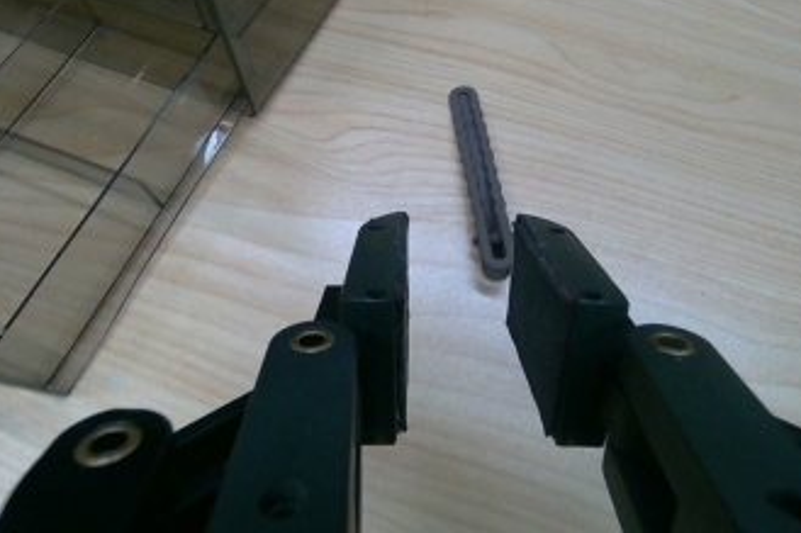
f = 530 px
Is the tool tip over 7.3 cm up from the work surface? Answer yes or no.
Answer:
no
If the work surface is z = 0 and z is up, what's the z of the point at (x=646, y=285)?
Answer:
0.0 cm
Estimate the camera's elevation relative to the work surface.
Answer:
16.2 cm
